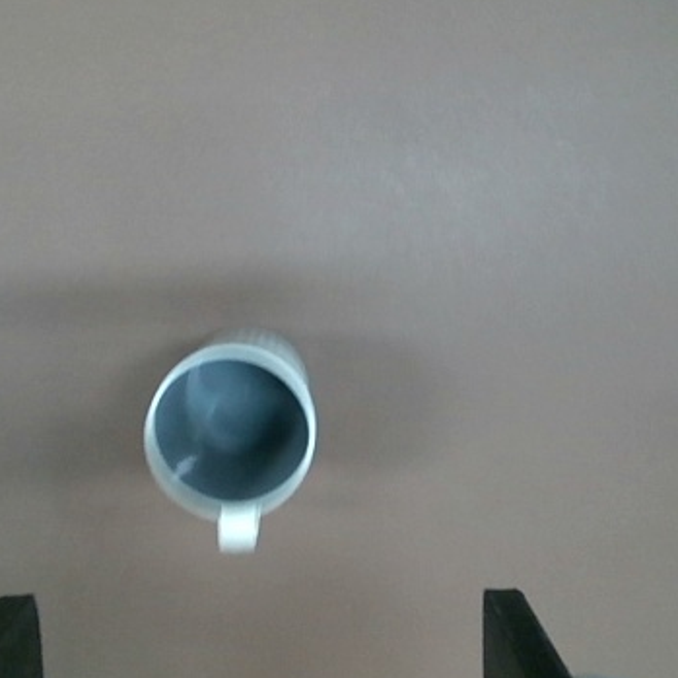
the cup left or right of hand:
left
the cup depth from viewpoint:
45.0 cm
